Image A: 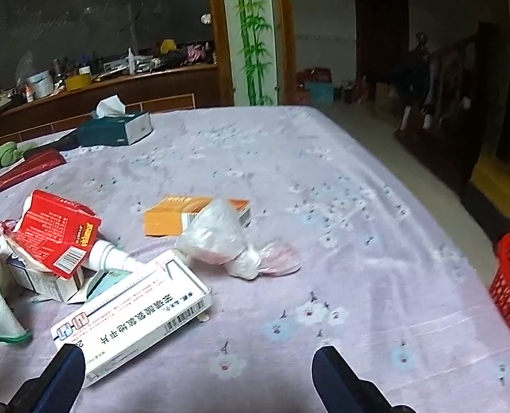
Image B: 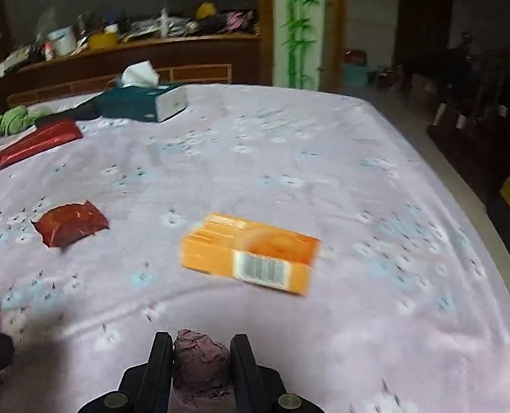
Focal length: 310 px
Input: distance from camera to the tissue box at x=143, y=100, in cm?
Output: 47.5 centimeters
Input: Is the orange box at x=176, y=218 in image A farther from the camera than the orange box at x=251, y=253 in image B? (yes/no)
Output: yes
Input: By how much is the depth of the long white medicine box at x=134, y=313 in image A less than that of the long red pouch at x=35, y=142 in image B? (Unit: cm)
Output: 24.2 centimeters
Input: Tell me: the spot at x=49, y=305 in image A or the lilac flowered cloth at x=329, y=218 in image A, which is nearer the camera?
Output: the spot at x=49, y=305 in image A
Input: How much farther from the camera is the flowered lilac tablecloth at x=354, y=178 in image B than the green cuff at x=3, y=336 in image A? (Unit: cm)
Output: 22.0 centimeters
